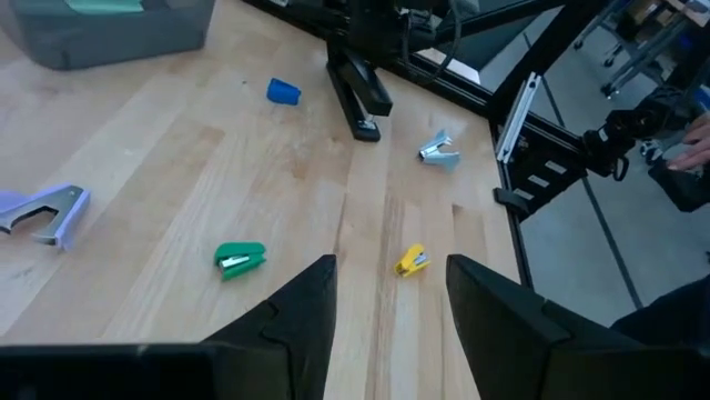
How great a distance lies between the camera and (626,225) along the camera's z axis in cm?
244.9

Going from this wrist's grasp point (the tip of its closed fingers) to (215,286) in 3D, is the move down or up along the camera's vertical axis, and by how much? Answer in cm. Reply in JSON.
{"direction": "down", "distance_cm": 4.5}

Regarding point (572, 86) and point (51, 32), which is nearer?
point (51, 32)

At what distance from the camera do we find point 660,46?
3.51m

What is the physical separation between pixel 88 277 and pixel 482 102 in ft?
1.98

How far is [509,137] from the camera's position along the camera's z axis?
22.99 inches

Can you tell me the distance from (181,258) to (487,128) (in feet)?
1.74

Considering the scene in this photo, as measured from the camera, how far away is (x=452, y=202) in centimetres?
46.0

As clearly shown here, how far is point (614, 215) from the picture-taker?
8.105ft

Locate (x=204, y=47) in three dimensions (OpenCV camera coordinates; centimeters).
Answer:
(-19.1, -19.5, 44.4)

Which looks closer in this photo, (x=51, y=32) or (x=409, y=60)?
(x=51, y=32)

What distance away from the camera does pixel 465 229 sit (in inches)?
17.33

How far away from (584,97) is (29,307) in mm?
4184

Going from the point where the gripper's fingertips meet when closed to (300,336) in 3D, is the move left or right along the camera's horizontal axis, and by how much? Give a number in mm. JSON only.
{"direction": "left", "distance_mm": 20}

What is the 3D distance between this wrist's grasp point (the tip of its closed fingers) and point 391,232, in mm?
278

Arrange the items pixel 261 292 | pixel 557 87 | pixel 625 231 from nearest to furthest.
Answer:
pixel 261 292 < pixel 625 231 < pixel 557 87

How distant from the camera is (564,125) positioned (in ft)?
9.51

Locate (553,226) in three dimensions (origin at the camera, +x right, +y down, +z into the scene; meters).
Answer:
(1.130, 0.127, 2.073)

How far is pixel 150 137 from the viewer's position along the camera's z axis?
33.4cm

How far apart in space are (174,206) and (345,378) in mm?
199

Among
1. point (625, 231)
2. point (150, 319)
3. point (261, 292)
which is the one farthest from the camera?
point (625, 231)

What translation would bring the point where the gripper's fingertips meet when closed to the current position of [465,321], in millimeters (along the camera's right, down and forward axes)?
(17, 11, -18)

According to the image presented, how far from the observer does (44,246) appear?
0.25 metres

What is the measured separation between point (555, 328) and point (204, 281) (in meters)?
0.27

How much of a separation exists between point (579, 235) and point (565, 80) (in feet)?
6.94

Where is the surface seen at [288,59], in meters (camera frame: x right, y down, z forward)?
(-0.097, -0.202, 0.502)

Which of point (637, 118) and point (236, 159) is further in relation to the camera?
point (637, 118)
